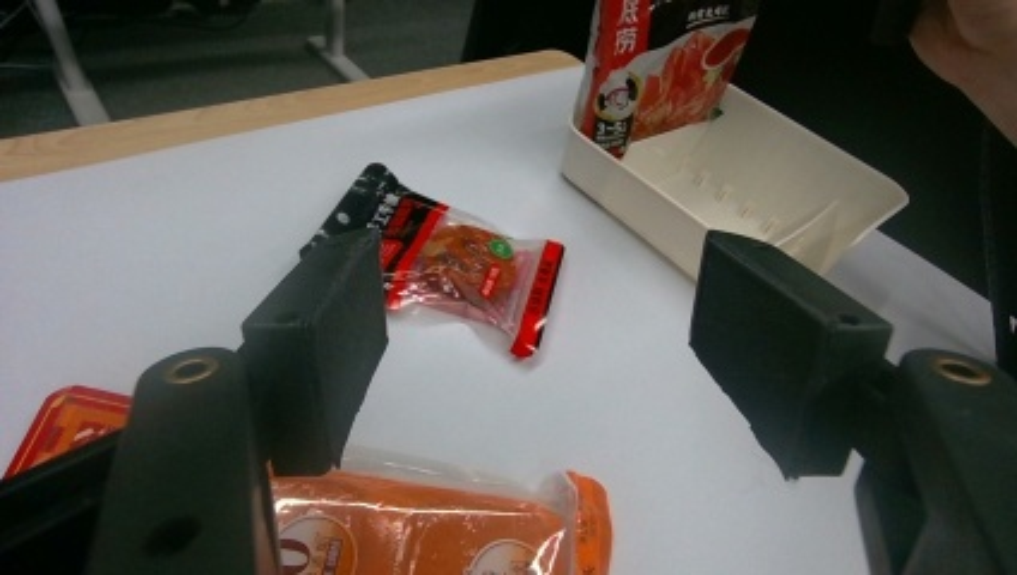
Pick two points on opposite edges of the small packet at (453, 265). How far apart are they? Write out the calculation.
True span ≈ 15.3 cm
Edge pixels: (332, 213), (548, 307)
Span in the image = √((548 - 332)² + (307 - 213)²) = 236 px
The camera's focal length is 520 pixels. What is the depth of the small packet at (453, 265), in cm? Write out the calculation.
Depth = focal length × true span / span in the image = 520 × 15.3 / 236 = 33.7 cm
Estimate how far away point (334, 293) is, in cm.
8.1
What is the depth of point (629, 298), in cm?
37.4
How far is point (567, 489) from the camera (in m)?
0.255
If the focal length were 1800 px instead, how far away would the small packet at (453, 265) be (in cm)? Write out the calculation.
Depth = focal length × true span / span in the image = 1800 × 15.3 / 236 = 116.7 cm
